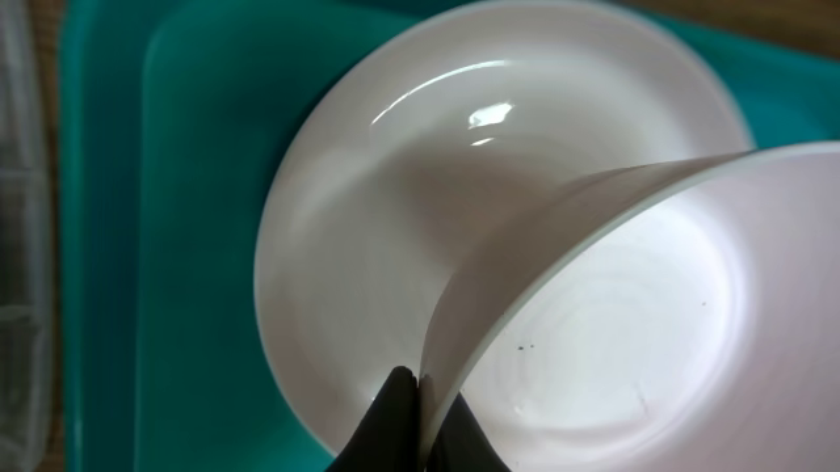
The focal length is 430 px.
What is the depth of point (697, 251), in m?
0.113
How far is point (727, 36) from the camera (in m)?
0.152
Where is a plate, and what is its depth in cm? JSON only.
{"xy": [523, 96], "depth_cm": 15.0}
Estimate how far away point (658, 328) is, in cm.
12.0
